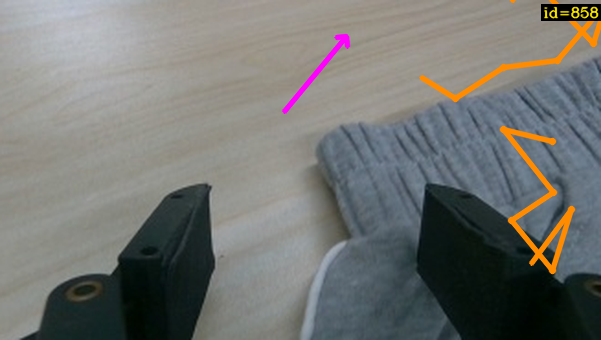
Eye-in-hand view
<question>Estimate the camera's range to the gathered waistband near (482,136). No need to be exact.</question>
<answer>16 centimeters.</answer>
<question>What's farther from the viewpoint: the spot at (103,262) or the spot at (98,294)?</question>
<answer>The spot at (103,262).</answer>
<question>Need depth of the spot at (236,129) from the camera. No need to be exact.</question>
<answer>15 centimeters.</answer>
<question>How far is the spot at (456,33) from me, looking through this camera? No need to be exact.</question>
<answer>20 centimeters.</answer>
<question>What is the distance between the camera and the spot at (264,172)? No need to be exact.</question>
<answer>15 centimeters.</answer>
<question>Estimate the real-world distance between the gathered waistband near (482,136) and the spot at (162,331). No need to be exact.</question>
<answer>14 centimeters.</answer>
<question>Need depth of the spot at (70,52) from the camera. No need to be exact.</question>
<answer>16 centimeters.</answer>
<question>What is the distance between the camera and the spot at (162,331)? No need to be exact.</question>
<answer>7 centimeters.</answer>
